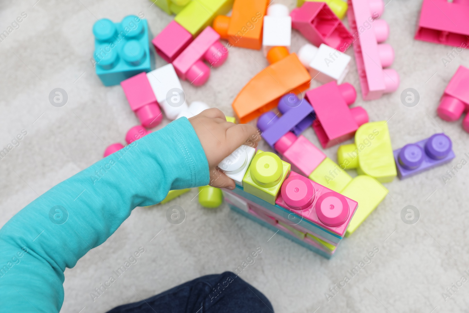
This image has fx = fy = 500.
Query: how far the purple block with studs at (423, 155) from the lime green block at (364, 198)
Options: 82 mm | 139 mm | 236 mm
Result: 82 mm
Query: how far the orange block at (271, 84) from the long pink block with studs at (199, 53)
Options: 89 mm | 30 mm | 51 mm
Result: 89 mm
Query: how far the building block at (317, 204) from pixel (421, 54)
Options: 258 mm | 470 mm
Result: 258 mm
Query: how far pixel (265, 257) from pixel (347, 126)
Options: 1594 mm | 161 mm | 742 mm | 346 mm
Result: 161 mm
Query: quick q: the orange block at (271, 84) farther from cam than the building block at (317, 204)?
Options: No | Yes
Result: Yes
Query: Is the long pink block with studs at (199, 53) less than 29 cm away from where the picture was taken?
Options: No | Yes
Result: No
